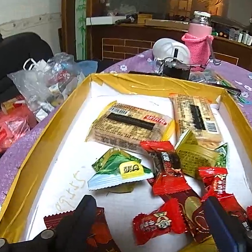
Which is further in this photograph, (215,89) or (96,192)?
(215,89)

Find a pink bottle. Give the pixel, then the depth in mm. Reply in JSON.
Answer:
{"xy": [196, 40], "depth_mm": 430}

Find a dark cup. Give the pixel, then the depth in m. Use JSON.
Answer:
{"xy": [176, 68], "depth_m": 0.337}

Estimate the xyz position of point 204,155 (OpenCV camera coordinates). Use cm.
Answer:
(7.8, 2.8, 16.6)

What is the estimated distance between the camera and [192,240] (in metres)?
0.120

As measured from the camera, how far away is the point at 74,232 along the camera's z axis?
73 millimetres

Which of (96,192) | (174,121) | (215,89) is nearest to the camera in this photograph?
(96,192)

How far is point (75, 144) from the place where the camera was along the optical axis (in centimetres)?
21.6

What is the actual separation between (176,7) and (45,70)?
3.369 feet

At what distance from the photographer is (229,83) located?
1.138 feet

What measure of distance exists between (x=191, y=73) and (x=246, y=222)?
339mm

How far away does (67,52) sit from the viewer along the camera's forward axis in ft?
4.809

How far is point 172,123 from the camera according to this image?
0.776ft

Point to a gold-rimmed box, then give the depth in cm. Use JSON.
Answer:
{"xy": [46, 135], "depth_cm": 17.7}

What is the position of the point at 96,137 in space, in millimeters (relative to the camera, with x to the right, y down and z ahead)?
(-36, 14, 214)

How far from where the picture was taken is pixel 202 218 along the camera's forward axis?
0.121 meters

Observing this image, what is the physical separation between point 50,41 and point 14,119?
1.108 meters

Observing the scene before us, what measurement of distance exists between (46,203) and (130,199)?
0.267 ft

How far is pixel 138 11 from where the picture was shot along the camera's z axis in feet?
4.076

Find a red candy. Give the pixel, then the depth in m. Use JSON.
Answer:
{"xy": [158, 223], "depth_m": 0.121}

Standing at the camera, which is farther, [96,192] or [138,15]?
[138,15]

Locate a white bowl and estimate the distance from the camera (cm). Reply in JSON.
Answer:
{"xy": [167, 49], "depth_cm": 43.1}
